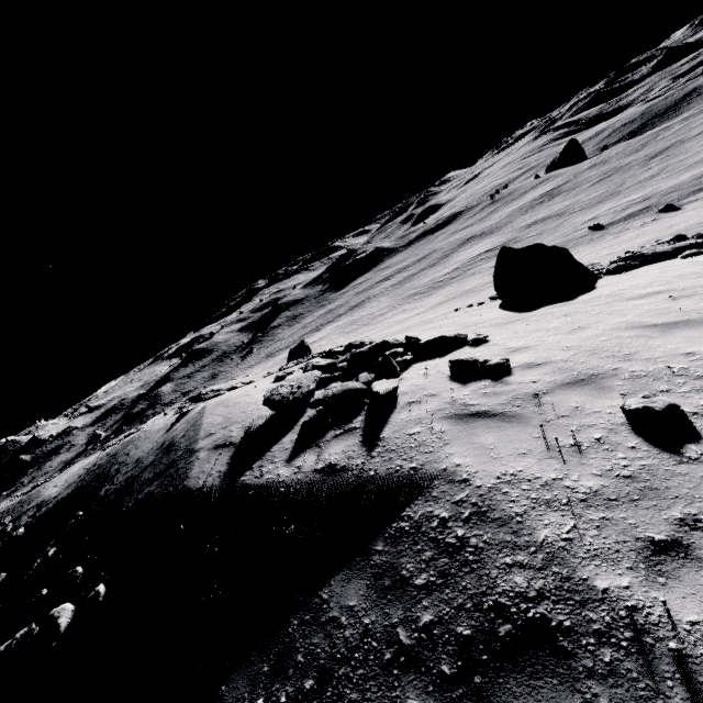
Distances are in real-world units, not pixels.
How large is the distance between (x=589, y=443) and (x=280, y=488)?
447cm

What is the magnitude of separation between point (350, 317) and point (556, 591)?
2571 inches

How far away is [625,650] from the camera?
2.41 m

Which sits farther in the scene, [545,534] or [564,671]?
[545,534]

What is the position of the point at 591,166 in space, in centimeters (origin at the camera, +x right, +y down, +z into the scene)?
(5066, -3906, 7419)

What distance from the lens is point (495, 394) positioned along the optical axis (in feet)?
19.5

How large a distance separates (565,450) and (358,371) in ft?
21.6

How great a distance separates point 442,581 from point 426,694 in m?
0.85

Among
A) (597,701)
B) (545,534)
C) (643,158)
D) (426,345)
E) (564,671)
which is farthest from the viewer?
(643,158)

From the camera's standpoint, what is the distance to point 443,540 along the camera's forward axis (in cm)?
379

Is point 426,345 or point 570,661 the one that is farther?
point 426,345

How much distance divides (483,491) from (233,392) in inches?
482

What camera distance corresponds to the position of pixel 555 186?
77.1m

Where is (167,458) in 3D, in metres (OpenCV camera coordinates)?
(-5.43, 3.16, 10.38)

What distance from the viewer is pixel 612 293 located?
9.81 metres

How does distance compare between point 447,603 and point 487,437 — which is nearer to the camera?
point 447,603

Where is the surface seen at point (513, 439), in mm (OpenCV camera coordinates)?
(2144, 1170, 4652)

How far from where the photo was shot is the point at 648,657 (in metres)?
2.33

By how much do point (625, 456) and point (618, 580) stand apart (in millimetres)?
1533

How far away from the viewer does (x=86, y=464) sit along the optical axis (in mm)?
30688

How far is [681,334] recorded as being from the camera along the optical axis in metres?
5.96

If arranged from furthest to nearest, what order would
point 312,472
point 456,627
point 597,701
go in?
point 312,472 → point 456,627 → point 597,701

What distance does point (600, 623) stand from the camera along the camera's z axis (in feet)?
8.51
